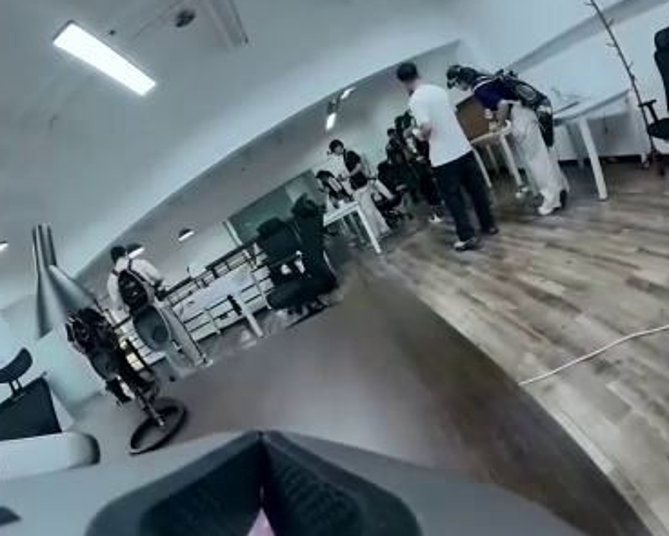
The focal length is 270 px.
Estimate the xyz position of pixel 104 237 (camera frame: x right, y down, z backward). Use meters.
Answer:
(-3.711, -0.629, -3.550)

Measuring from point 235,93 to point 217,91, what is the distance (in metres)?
0.26

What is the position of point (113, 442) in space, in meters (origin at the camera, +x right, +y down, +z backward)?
(-0.491, 0.399, -0.420)

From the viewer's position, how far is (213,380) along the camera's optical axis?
542 mm

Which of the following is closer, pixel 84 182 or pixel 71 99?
pixel 71 99

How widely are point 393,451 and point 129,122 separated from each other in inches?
188.50

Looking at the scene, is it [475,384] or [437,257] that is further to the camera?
[437,257]

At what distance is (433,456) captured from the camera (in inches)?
8.15

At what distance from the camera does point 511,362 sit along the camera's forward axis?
1.22 meters

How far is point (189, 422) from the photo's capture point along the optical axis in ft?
1.36

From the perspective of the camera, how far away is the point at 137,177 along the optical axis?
11.229 feet

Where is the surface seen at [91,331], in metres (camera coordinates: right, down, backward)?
(-0.518, 0.128, -0.437)

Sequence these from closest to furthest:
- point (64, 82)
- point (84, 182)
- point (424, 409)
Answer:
point (424, 409) → point (64, 82) → point (84, 182)

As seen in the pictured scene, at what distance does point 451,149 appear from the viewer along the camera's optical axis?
2.52 metres

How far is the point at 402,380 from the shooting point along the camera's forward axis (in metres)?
0.32

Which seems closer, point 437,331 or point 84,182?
point 437,331

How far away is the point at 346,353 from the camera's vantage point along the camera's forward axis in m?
0.43

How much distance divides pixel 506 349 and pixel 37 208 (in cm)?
628.3

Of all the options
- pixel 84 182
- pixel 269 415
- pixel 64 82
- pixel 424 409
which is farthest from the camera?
pixel 84 182

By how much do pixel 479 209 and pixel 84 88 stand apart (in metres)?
4.67

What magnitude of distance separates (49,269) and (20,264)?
20.013ft

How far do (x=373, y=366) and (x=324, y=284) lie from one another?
6.456 feet

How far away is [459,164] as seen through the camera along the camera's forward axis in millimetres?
2609
